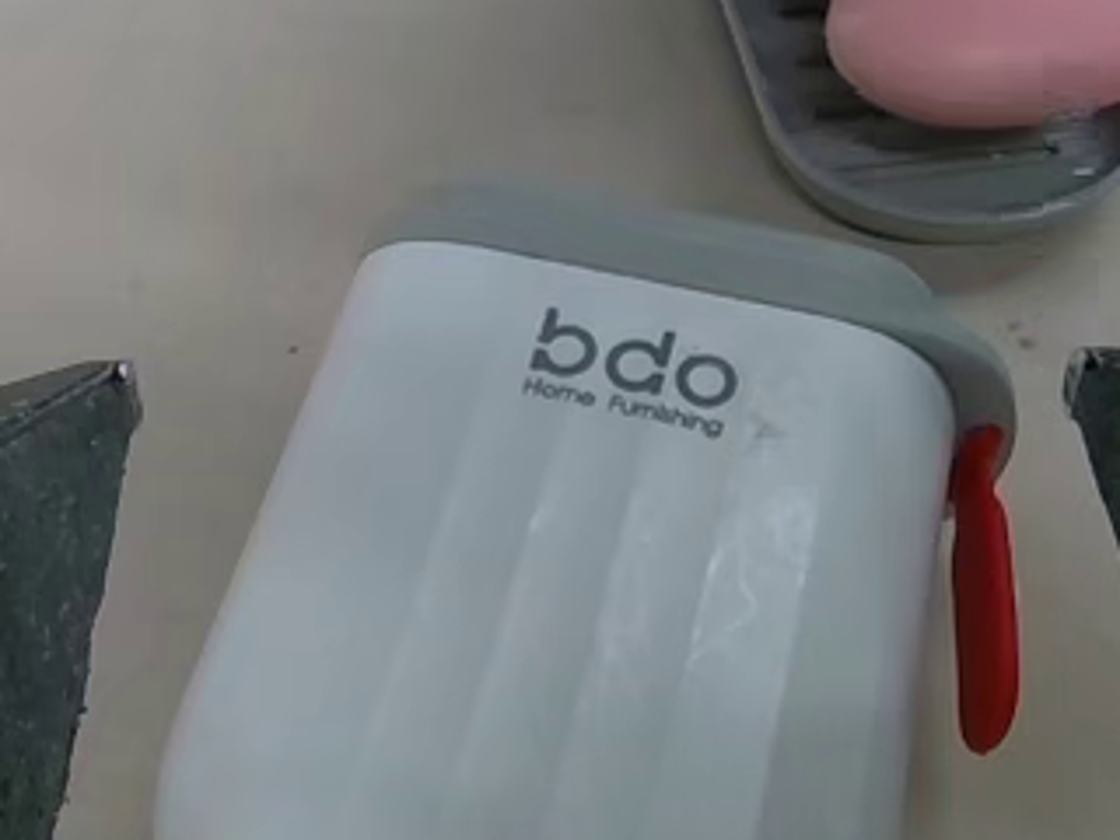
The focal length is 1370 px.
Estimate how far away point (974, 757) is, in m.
0.139
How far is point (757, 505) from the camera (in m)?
0.118
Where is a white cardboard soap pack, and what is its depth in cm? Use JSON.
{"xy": [533, 785], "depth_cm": 10.4}
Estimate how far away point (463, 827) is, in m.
0.103
